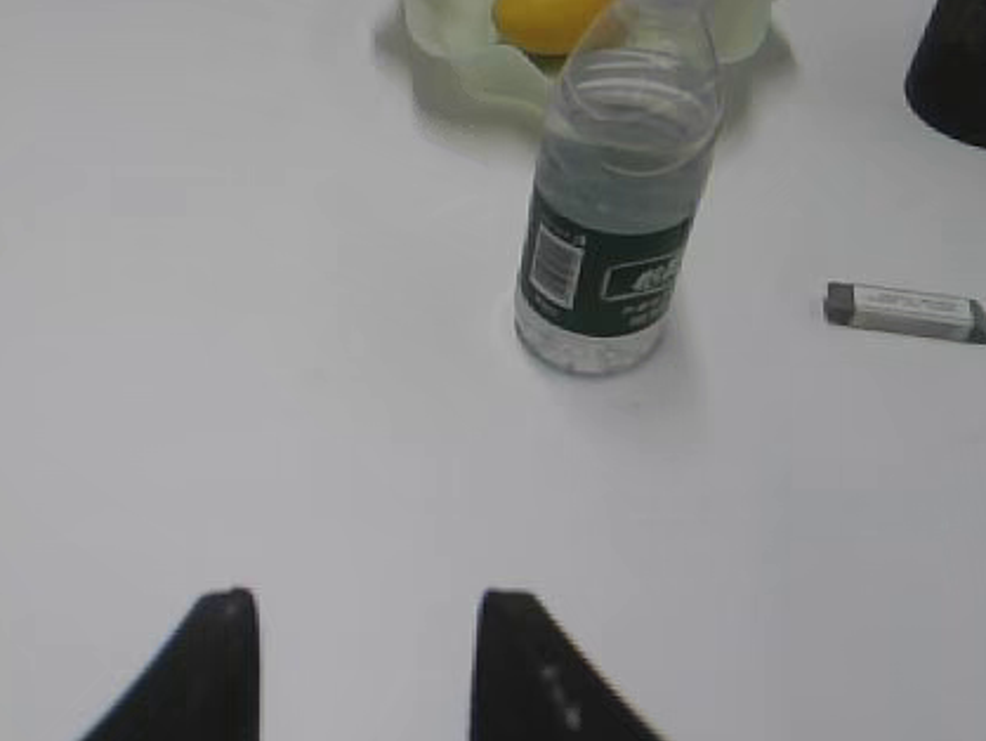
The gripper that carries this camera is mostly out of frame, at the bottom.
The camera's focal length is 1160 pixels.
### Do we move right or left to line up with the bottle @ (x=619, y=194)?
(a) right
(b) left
a

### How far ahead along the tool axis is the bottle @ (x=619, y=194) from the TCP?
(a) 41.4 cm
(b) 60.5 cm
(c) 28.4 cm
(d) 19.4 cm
c

